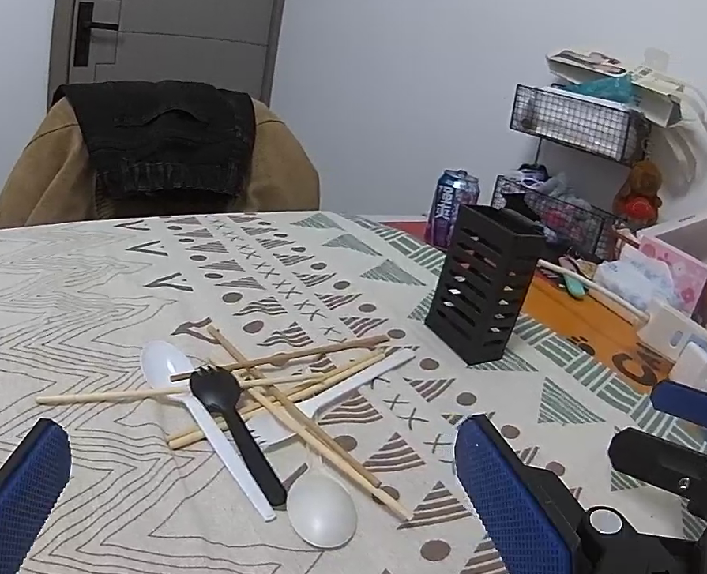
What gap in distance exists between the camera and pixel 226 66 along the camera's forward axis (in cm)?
171.7

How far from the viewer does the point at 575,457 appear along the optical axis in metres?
0.325

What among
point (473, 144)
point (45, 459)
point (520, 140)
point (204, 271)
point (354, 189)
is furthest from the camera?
point (354, 189)

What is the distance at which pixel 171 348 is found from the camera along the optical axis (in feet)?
1.095

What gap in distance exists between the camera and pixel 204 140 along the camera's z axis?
68.6 cm

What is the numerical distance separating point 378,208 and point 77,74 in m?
1.133

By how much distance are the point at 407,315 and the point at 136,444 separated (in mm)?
297

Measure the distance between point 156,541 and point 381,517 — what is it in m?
0.122

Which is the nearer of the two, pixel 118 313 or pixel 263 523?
pixel 263 523

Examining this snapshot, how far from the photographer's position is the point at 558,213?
865 millimetres

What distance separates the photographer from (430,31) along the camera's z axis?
3.962 ft

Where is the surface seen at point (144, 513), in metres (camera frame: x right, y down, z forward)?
(-0.101, 0.116, 0.209)

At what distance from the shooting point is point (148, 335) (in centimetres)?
34.5

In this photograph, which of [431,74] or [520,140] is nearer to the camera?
[520,140]

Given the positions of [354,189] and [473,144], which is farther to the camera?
[354,189]

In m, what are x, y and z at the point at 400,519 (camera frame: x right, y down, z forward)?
(0.030, 0.129, 0.250)

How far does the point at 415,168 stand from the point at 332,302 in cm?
96.2

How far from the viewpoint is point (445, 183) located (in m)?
0.682

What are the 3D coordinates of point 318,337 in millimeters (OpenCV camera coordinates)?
(-28, 42, 400)

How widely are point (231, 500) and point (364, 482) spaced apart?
7.5 centimetres

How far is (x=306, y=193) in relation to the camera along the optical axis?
0.791m

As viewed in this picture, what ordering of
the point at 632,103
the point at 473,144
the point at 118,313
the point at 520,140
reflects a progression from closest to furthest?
the point at 118,313
the point at 632,103
the point at 520,140
the point at 473,144

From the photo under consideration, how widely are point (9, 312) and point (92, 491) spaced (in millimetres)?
199
